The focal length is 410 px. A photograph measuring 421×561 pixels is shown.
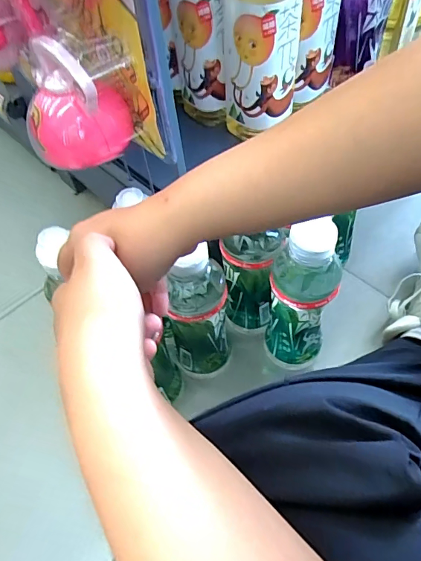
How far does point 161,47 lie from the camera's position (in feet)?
1.018

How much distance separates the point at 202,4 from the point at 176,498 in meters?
0.463

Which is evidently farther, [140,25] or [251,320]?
[251,320]

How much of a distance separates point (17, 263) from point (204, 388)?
0.336 meters

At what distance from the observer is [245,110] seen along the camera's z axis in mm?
490

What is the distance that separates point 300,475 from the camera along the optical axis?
216 millimetres

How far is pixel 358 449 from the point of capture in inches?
8.92

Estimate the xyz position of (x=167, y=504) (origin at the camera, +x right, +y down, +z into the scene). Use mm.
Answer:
(-16, 85, 158)

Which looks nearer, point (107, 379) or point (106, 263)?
point (107, 379)

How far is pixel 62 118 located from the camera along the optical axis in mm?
338

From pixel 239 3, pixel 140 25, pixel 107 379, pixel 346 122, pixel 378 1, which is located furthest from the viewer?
pixel 378 1

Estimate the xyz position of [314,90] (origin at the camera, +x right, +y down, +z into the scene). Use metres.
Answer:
(0.132, -0.241, 0.526)

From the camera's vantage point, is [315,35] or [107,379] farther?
[315,35]

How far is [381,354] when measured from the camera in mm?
409

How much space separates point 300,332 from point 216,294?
115 millimetres

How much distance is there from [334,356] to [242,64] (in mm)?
354

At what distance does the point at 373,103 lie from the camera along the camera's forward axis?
0.212 m

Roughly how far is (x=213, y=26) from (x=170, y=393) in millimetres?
407

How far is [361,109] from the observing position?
21.5 cm

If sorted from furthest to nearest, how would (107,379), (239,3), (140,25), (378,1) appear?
(378,1) → (239,3) → (140,25) → (107,379)

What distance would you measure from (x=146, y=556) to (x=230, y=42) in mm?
459

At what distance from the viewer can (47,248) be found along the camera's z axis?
1.177ft

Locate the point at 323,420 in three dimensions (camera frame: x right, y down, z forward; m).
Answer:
(0.067, 0.083, 0.246)
